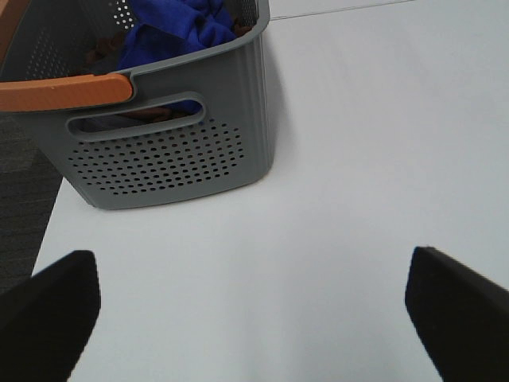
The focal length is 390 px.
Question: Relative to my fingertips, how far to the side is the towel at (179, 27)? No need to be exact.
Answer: Maybe 9 cm left.

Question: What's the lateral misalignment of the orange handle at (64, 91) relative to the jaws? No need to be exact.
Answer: It comes to 14 cm left.

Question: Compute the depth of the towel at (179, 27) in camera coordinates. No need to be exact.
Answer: The camera is 49 cm from the towel at (179, 27).

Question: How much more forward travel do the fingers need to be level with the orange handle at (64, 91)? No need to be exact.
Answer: Roughly 21 cm.

